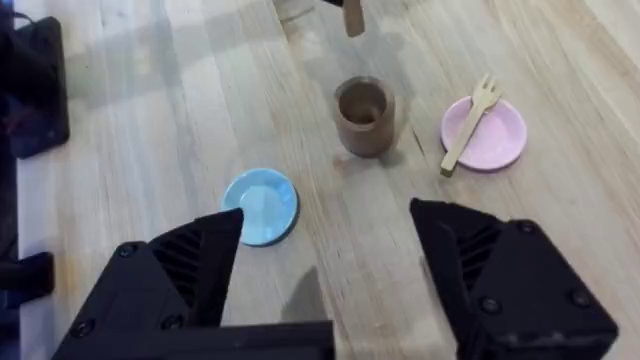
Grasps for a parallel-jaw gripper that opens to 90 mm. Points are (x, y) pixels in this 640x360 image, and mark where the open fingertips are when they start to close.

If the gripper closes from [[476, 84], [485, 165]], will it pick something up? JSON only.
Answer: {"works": false, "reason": "too_narrow"}

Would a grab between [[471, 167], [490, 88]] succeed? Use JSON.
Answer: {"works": false, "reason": "too_narrow"}

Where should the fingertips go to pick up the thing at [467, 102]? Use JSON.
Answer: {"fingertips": [[434, 125], [530, 128]]}

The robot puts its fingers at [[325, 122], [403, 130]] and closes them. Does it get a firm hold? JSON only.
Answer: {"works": true}

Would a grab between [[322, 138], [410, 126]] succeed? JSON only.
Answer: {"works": true}

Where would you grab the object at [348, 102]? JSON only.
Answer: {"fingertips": [[325, 124], [404, 114]]}

